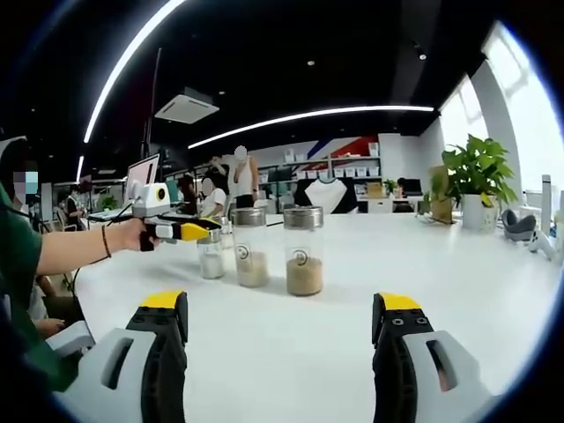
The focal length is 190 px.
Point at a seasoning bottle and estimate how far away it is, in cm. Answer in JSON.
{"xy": [302, 220], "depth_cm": 23.0}
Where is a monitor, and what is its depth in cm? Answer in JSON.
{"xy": [142, 172], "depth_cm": 72.6}
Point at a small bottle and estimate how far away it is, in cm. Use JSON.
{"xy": [210, 250], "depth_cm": 30.6}
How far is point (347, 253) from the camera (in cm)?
40.8
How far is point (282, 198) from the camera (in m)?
4.37
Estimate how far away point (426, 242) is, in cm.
39.4
